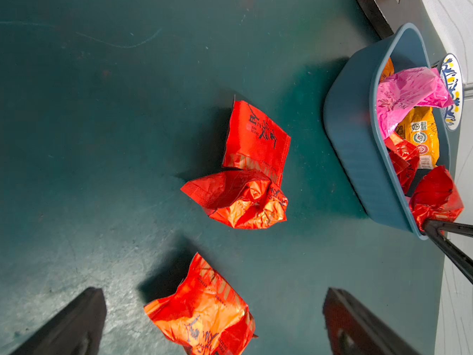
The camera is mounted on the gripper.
the depth move for the red packet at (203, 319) to reach the red tea bag at (435, 202), relative to the camera, is farther
Carrying the pink bag at (416, 87) to the red packet means a horizontal move to the left in the frame.
Increasing the gripper's distance from the red tea bag at (435, 202) requires a lateral move to the left.
toward the red packet, the camera-relative depth direction for the pink bag at (416, 87): closer
In this shot, the vertical image direction of the red tea bag at (435, 202) with respect to the red packet is up.
Toward the red tea bag at (435, 202), the pink bag at (416, 87) must move in the image in this vertical direction: down.
